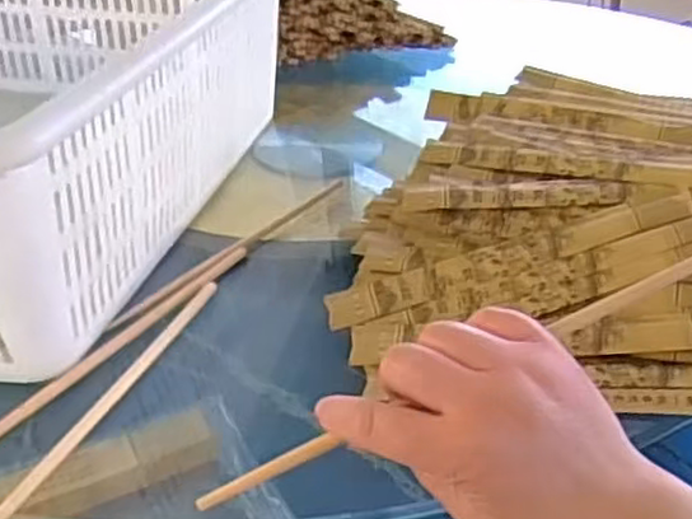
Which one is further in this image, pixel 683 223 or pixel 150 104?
pixel 150 104

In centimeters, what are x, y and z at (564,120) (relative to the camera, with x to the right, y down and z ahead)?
(18.1, -11.4, 67.4)

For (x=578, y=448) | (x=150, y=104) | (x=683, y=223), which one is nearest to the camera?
(x=578, y=448)

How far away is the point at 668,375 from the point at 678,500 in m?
0.160

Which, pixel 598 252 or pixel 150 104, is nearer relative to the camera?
pixel 598 252

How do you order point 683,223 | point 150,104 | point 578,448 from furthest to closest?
point 150,104 → point 683,223 → point 578,448

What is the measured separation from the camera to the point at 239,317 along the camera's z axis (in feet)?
2.432

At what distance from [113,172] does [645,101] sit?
42.4cm

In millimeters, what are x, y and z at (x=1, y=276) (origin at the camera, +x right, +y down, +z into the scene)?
(-173, 11, 490)

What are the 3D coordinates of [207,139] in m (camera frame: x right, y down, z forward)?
(-0.098, -0.091, 0.693)

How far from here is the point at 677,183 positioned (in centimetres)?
53.9

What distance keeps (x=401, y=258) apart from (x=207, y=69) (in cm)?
20.4

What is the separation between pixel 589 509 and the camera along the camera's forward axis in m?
0.334

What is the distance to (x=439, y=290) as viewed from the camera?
0.544 metres

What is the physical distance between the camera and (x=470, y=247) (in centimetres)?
57.1

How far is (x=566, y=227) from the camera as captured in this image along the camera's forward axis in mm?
544

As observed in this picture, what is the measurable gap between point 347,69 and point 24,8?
313mm

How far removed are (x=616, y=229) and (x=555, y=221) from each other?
44 mm

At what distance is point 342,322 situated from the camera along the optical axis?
0.549 metres

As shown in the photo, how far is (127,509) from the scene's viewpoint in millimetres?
486

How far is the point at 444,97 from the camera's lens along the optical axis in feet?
2.384

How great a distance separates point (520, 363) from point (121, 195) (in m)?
0.315
